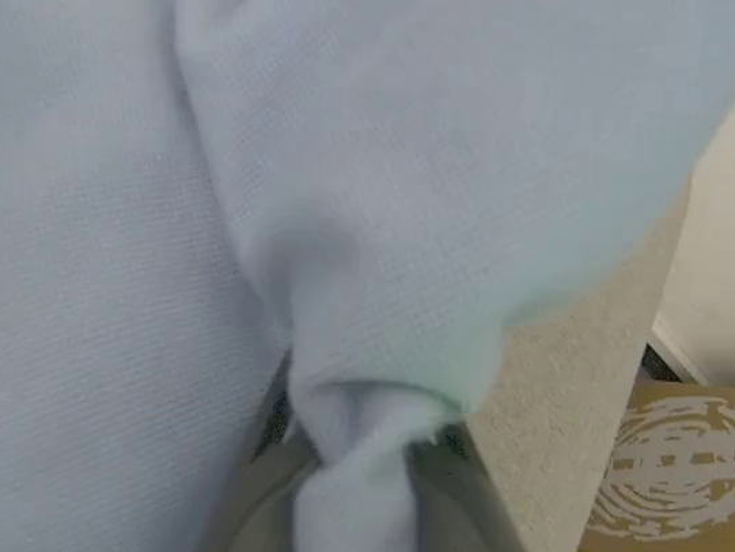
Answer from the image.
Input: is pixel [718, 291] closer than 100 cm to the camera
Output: yes
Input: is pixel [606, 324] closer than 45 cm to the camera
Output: yes
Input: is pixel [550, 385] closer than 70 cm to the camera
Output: yes
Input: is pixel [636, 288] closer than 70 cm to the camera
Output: yes
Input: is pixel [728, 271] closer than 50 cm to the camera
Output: no
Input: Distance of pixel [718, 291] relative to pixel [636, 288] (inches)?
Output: 19
